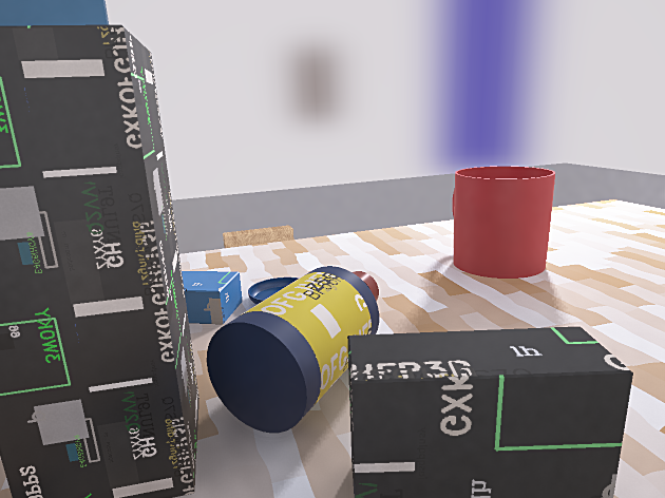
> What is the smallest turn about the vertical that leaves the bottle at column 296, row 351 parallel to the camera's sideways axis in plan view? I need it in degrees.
63
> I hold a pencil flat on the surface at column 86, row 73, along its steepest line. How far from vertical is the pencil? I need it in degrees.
0
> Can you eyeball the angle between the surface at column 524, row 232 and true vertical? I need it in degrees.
1
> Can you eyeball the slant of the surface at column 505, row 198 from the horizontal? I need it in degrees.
90
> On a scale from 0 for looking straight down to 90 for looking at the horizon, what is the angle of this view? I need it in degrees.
73
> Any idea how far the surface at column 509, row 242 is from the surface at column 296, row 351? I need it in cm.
29.6
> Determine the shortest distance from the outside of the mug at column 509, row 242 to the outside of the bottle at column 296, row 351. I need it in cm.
15.8
